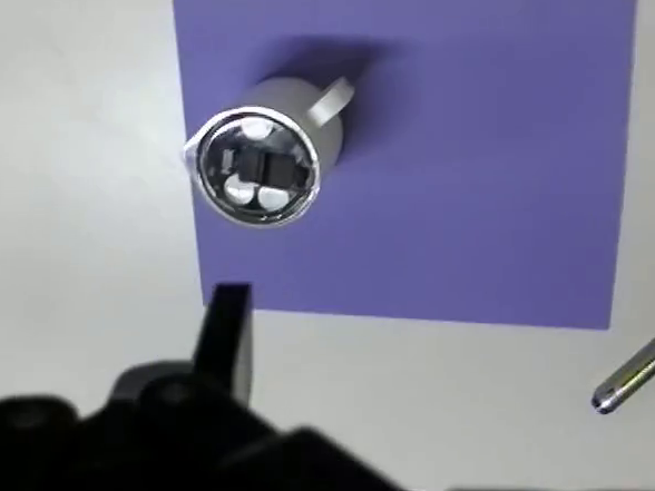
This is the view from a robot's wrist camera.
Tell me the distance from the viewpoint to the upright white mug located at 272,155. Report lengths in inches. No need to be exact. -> 21 in
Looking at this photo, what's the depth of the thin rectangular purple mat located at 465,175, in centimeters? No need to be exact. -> 61 cm
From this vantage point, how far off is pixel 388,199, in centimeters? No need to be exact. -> 63 cm
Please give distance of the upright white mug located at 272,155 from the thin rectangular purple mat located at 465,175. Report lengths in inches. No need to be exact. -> 6 in
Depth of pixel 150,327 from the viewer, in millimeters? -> 714 mm
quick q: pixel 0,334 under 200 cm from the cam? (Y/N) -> Y
